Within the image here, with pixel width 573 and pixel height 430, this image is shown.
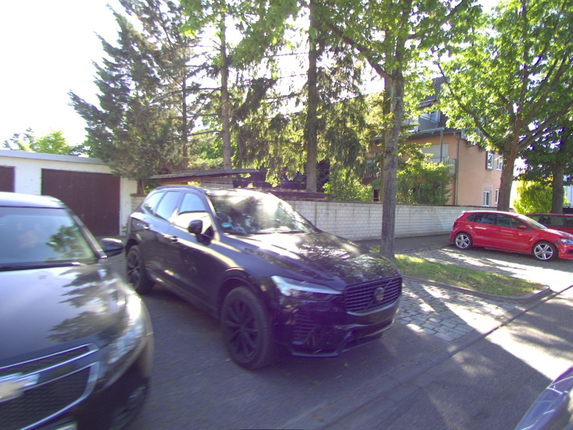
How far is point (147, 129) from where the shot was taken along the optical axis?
1204cm

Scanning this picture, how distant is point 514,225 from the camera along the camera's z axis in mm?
12118

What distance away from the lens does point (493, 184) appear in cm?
3023

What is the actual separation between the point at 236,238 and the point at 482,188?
1169 inches

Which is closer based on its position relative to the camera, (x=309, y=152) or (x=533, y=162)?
(x=309, y=152)

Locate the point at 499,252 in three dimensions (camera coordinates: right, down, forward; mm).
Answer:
(7219, 1227, 12374)

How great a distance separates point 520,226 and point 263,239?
37.9ft

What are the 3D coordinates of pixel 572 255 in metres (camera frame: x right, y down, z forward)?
(8.60, 1.17, 11.07)

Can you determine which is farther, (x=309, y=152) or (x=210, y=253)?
(x=309, y=152)

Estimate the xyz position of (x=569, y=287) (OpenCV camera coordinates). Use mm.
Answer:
(5858, 1438, 7637)

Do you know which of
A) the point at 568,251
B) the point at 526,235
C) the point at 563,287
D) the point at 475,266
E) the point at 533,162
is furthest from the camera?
the point at 533,162

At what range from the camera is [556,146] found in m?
23.6

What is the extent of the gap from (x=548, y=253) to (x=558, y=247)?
34 centimetres

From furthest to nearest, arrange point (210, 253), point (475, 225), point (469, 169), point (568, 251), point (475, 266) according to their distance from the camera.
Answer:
point (469, 169) → point (475, 225) → point (568, 251) → point (475, 266) → point (210, 253)

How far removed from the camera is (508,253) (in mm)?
12114

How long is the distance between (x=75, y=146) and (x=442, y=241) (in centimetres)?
1807

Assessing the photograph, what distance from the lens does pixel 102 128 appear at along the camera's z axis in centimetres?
1112

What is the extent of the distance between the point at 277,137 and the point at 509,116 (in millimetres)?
8744

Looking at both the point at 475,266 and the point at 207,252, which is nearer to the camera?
the point at 207,252

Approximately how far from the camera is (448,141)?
26.4 metres

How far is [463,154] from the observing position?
2598cm

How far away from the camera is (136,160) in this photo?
1098 centimetres

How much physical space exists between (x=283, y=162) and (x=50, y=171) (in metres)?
8.57
